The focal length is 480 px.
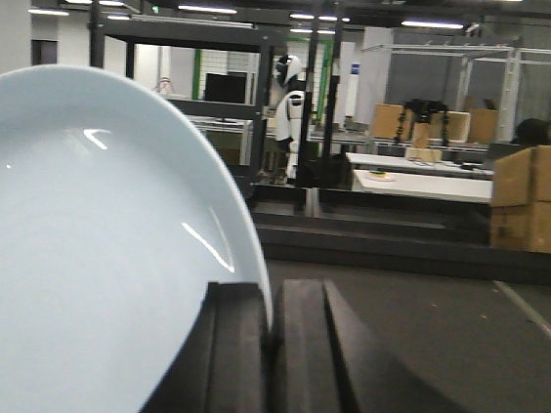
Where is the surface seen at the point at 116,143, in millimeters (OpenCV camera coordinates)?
(-54, -22, 163)

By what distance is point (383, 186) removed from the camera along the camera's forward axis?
2.322 m

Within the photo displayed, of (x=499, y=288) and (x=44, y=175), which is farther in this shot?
(x=499, y=288)

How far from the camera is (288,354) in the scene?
8.7cm

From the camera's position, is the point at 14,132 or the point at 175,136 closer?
the point at 175,136

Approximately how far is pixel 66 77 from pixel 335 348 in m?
0.126

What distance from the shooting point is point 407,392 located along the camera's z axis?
7.4 cm

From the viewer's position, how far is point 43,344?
0.157 metres

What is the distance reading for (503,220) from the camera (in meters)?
1.313

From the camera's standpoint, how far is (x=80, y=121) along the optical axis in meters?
0.165

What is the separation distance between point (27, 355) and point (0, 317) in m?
0.016

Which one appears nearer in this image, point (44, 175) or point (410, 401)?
point (410, 401)

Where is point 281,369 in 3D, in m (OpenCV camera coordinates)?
(0.001, 0.028, 0.084)

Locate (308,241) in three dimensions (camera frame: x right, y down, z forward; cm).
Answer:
(8.2, 8.9, 122.5)

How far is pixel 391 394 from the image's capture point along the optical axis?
2.89 inches

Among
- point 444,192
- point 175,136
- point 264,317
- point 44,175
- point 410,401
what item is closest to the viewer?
point 410,401

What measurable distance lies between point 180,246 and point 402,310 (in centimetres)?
92.2

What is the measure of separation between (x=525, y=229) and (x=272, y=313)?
1.273m

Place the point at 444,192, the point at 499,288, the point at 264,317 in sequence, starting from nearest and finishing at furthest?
1. the point at 264,317
2. the point at 499,288
3. the point at 444,192

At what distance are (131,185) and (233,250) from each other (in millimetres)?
44

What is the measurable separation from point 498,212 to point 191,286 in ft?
4.431

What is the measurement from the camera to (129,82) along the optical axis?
14.8cm

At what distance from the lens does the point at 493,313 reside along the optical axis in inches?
40.36
